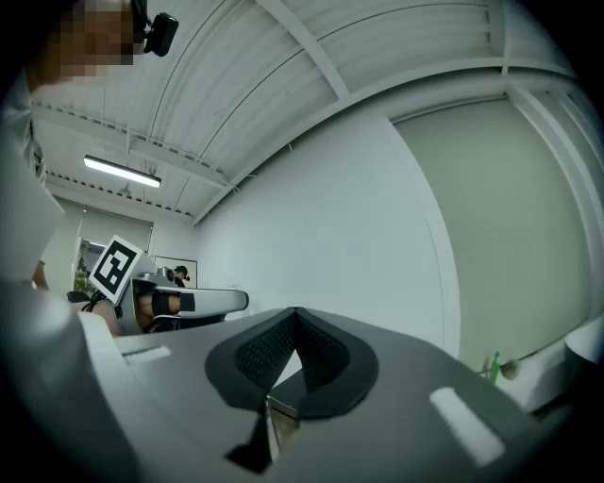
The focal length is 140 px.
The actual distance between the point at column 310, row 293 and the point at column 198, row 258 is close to 322.0 centimeters.
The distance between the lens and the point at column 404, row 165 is 77.3 centimeters.
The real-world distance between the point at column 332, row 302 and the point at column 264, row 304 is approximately 74.4 centimeters.
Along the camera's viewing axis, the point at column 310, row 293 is 104.5 centimeters out.
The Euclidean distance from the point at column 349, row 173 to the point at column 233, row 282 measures 186.0 centimeters.
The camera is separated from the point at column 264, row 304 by 133.2 centimeters.
